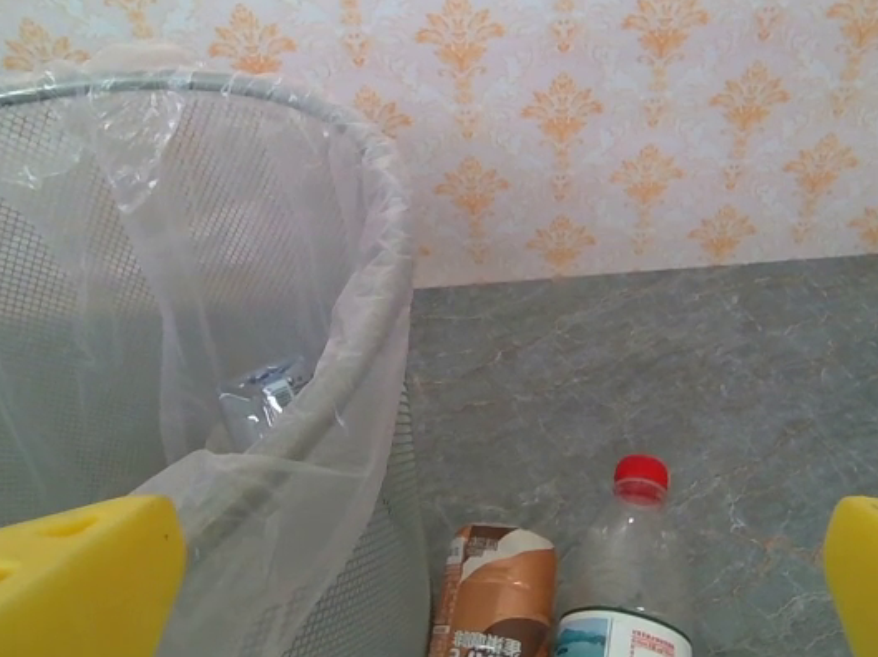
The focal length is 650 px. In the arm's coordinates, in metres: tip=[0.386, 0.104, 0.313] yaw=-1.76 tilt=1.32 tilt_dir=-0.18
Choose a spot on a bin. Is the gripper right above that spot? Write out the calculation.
Bin: at (80, 306)
Spot straight below the gripper: below the picture
Gap right in the picture ~ -0.224 m
Gap up in the picture ~ 0.196 m
Picture right, in the arm's axes = (cos(yaw), sin(yaw)) = (cos(-1.76), sin(-1.76)) = (-0.188, -0.982)
Picture up, in the arm's axes = (-sin(yaw), cos(yaw)) = (0.982, -0.188)
Move = gap right * picture right + gap up * picture up = -0.224 * (-0.188, -0.982) + 0.196 * (0.982, -0.188) = (0.235, 0.183) m
New position = tip + move = (0.386, 0.104) + (0.235, 0.183) = (0.621, 0.287) m
Distance to move = sqrt(0.235**2 + 0.183**2) = 0.298 m
Lined up (within 0.02 m)? 0.298 >= 0.02, so no
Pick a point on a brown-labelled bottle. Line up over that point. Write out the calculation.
Brown-labelled bottle: at (492, 604)
Spot straight below the gripper: below the picture
Gap right in the picture ~ -0.020 m
Gap up in the picture ~ 0.091 m
Picture right, in the arm's axes = (cos(yaw), sin(yaw)) = (cos(-1.76), sin(-1.76)) = (-0.188, -0.982)
Picture up, in the arm's axes = (-sin(yaw), cos(yaw)) = (0.982, -0.188)
Move = gap right * picture right + gap up * picture up = -0.020 * (-0.188, -0.982) + 0.091 * (0.982, -0.188) = (0.093, 0.003) m
New position = tip + move = (0.386, 0.104) + (0.093, 0.003) = (0.479, 0.107) m
Distance to move = sqrt(0.093**2 + 0.003**2) = 0.093 m
Already lined up (within 0.02 m)? 0.093 >= 0.02, so no
